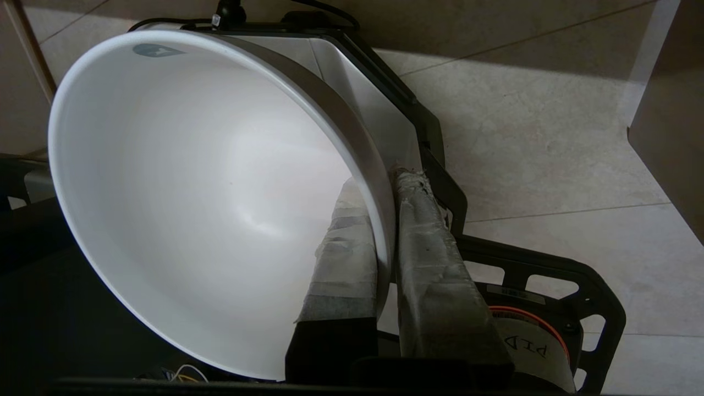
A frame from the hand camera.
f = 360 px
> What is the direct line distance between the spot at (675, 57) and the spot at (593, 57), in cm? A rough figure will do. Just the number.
12
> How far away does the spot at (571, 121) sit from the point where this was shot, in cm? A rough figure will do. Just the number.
61
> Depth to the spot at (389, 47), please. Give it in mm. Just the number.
641
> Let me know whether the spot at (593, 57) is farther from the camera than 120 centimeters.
No.
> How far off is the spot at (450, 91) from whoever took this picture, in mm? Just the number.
648
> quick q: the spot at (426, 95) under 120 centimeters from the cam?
Yes.
